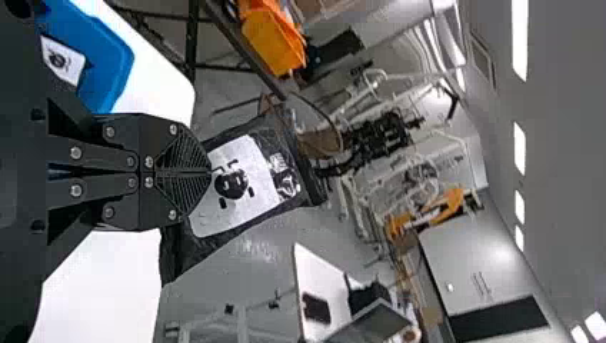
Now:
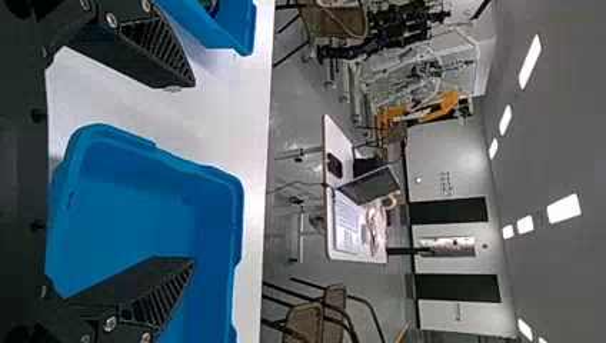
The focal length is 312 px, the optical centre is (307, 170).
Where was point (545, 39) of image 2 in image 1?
[527, 126]
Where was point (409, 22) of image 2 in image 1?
[387, 133]
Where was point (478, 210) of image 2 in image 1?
[531, 314]
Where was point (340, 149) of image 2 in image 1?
[325, 283]
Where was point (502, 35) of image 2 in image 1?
[482, 128]
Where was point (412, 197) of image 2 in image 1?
[450, 309]
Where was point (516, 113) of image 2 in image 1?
[527, 201]
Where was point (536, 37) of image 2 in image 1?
[516, 125]
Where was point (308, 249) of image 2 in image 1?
out of view
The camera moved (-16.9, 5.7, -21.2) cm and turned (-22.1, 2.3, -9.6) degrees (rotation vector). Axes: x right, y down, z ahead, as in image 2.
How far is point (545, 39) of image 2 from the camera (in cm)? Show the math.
Same point in image 1: (527, 126)
Lens distortion: small
With the camera's turn undone = (527, 126) rotated by (22.1, -2.3, 9.6) degrees = (547, 36)
Disparity in y = 36 − 39 = -3 px, too small to triangulate
Depth ≈ 428.8 cm
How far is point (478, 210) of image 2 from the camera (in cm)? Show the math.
Same point in image 1: (531, 314)
Lens distortion: small
With the camera's turn undone = (531, 314) rotated by (22.1, -2.3, 9.6) degrees = (476, 212)
Disparity in x = 476 − 478 = -2 px, too small to triangulate
Depth ≈ 837.5 cm
